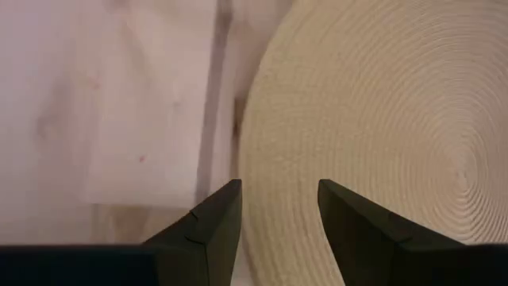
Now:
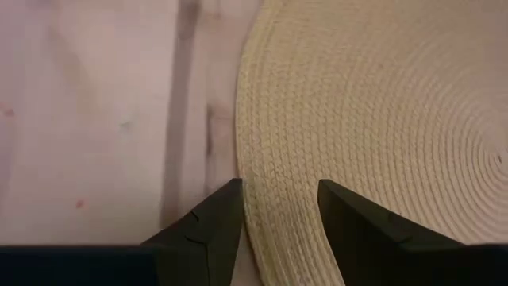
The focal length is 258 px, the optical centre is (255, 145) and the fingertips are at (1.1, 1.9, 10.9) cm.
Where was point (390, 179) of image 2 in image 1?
[365, 192]
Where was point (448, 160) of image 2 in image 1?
[413, 177]
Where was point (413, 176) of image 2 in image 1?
[384, 190]
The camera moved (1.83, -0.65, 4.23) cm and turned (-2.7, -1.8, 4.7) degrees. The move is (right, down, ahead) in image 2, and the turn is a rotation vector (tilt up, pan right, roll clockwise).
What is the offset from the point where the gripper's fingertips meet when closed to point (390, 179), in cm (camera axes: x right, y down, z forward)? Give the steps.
Match in image 1: (365, 192)
Lens distortion: too large to triangulate
Depth ≈ 13.9 cm
Right of the camera = (x − centre x) × depth / focal length = (390 − 255) × 13.9 / 258 = 7.3 cm
Down from the camera = (y − centre y) × depth / focal length = (179 − 145) × 13.9 / 258 = 1.8 cm
From the fingertips = (right, down, depth) − fingertips = (7.3, 1.8, 13.9) − (1.1, 1.9, 10.9) = (6.2, -0.1, 3.0) cm
Between the fingers? no
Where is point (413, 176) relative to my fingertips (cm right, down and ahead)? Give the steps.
Match in image 1: (384, 190)
Lens distortion: small, but the shift is too small to rely on once the turn is undone
Depth ≈ 14.5 cm
Right of the camera = (x − centre x) × depth / focal length = (413 − 255) × 14.5 / 258 = 8.9 cm
Down from the camera = (y − centre y) × depth / focal length = (176 − 145) × 14.5 / 258 = 1.7 cm
From the fingertips = (right, down, depth) − fingertips = (8.9, 1.7, 14.5) − (1.1, 1.9, 10.9) = (7.8, -0.2, 3.6) cm
Between the fingers? no
